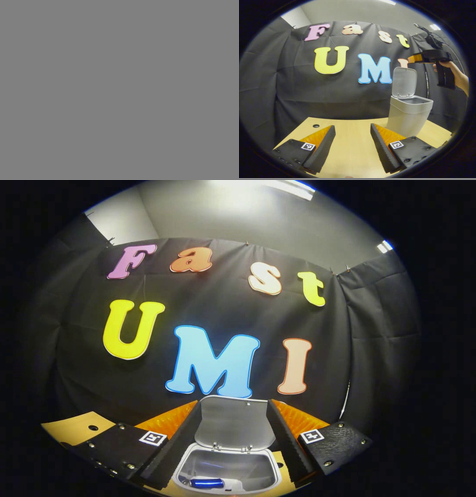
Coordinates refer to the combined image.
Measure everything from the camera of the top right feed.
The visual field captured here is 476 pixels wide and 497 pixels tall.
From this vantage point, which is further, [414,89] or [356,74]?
[356,74]

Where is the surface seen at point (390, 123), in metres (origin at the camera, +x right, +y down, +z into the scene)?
(0.213, 0.241, 0.431)

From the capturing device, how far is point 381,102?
75.8 centimetres

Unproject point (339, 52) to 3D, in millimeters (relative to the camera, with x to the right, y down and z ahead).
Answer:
(-171, -404, 684)

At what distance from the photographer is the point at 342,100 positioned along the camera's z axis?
696mm

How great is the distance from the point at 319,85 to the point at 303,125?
0.43m

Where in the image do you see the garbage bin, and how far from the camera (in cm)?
[406,116], 29.0 cm

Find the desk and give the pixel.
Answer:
(352, 148)

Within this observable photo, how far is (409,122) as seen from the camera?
282 millimetres

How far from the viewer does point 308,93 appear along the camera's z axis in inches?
25.16

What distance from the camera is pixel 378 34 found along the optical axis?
770 millimetres

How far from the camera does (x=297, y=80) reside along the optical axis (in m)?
0.61

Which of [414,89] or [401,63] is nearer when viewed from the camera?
[414,89]

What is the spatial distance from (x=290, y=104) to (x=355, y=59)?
0.86m

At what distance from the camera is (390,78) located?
0.78 metres

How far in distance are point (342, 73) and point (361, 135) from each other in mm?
593

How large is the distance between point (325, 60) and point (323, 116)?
605mm

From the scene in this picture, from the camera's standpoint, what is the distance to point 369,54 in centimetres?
74.9
